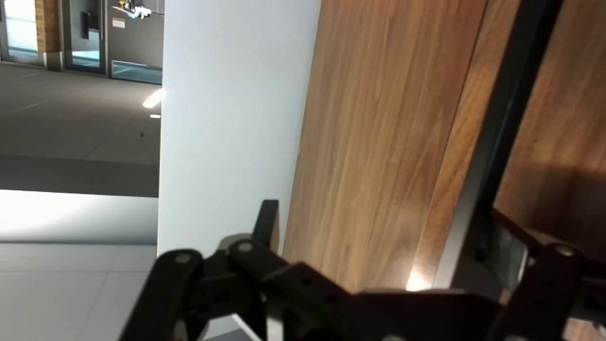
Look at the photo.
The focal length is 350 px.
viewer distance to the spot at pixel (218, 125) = 77 cm
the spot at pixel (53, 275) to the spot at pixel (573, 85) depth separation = 132 cm
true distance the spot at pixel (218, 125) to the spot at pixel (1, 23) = 793 cm
